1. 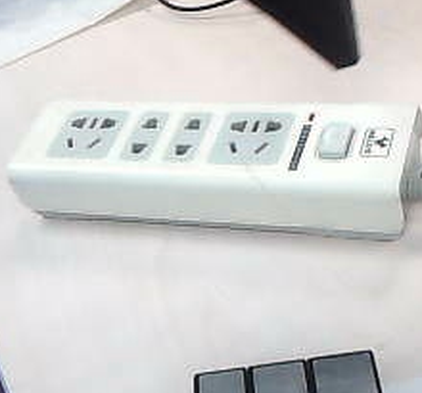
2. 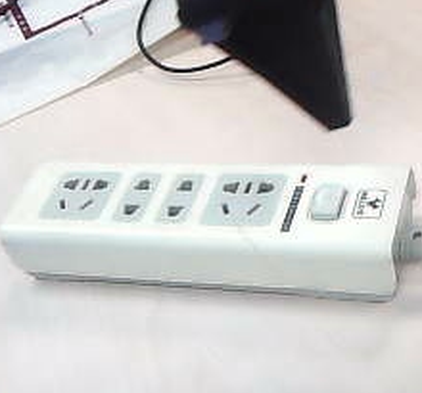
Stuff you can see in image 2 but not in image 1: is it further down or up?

up

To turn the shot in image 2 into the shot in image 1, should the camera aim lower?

yes

